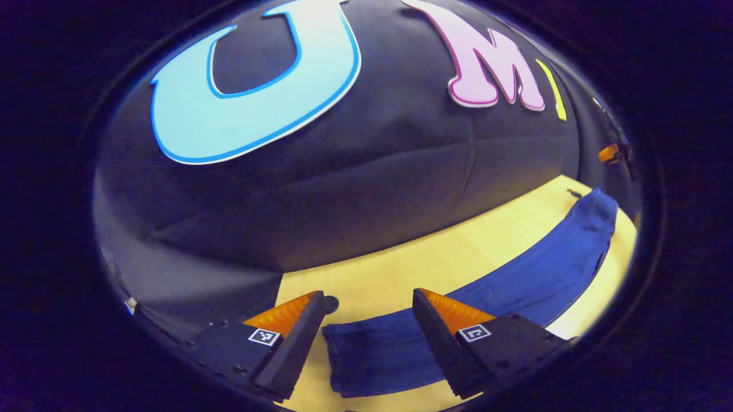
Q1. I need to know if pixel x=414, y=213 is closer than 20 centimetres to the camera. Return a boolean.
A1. false

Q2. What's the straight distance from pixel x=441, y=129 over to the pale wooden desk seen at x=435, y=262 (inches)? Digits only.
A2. 12.8

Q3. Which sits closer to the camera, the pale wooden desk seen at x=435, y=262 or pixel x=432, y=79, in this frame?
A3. pixel x=432, y=79

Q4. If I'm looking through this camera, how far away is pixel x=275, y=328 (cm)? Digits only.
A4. 7.5

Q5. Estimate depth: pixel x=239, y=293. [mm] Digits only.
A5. 385

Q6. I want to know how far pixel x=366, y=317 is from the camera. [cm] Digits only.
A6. 30.3

